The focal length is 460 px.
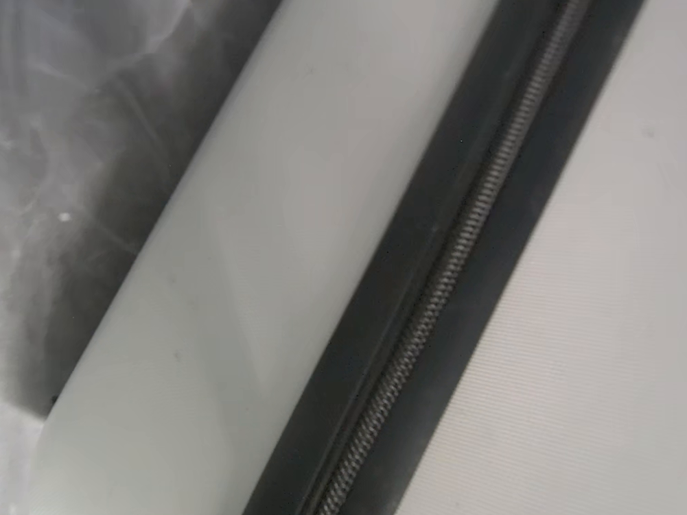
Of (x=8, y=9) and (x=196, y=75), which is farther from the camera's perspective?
(x=196, y=75)

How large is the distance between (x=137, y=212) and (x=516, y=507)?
0.535 feet

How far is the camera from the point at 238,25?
196mm

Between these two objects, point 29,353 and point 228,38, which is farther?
point 228,38

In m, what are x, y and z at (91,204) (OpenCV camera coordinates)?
(-0.092, -0.018, 0.162)

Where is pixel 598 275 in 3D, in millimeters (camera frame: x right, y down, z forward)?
(52, 4, 101)

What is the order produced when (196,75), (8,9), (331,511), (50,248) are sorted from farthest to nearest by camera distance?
(196,75) → (50,248) → (8,9) → (331,511)

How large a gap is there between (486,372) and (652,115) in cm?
6.0

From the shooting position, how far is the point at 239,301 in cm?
12.2

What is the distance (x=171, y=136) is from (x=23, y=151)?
59 mm

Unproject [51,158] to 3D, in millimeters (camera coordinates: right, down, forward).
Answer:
(-94, -29, 142)

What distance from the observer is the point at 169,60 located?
171mm

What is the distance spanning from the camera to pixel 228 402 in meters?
0.11

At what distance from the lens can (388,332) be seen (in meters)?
0.11

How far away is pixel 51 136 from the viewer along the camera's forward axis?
0.460 ft

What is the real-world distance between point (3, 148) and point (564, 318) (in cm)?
15.4

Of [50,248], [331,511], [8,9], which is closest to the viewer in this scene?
[331,511]

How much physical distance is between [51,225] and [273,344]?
94 mm

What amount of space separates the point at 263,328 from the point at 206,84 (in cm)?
11.6

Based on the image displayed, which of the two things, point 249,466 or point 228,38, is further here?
point 228,38

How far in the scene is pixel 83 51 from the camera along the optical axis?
14.1 cm

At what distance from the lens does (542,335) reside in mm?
102

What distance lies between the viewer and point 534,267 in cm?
10.3
